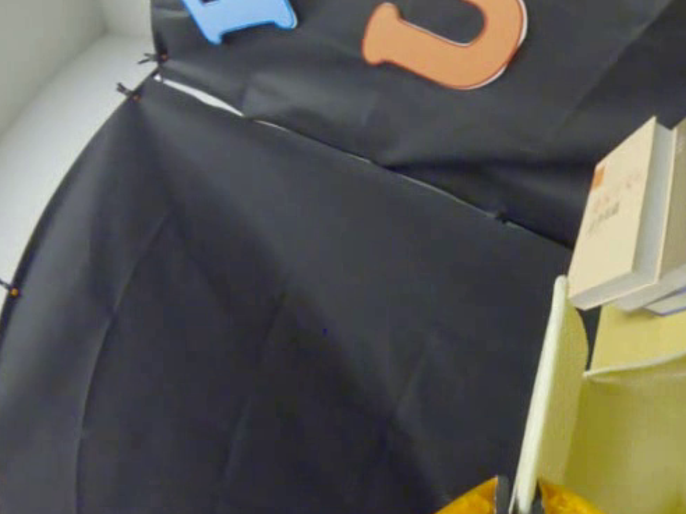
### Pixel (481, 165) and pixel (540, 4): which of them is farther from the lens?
pixel (481, 165)

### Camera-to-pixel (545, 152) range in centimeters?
85.4 cm

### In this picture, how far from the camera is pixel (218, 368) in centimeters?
112.6 cm

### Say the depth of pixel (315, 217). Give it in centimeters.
120.2 cm

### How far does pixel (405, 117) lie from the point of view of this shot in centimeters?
101.5 cm

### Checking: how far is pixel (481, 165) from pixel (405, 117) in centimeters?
22.6 cm

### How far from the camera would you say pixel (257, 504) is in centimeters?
98.3 cm

